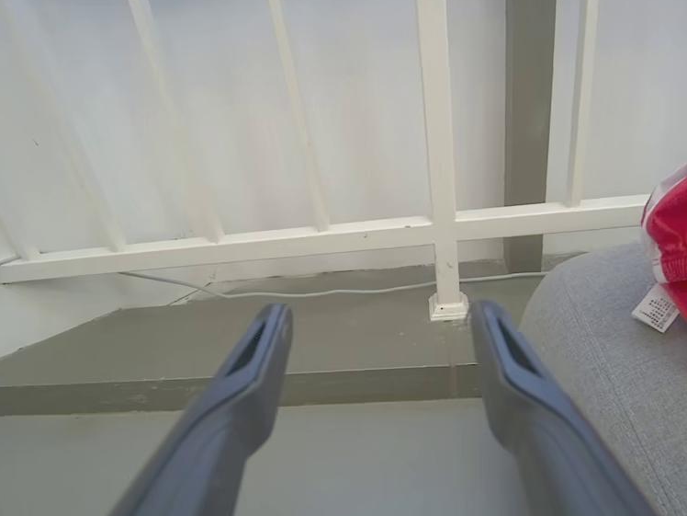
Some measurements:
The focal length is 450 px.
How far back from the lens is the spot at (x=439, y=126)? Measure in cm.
Roughly 66.2 centimetres from the viewpoint.
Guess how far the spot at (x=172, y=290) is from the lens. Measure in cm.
105.2 centimetres or so.
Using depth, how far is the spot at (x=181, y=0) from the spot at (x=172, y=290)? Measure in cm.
About 59.2 centimetres, straight-line.
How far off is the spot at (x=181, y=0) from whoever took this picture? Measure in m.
Depth: 0.856 metres.
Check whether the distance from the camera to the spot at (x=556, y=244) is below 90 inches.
yes
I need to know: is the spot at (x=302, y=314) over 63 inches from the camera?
no
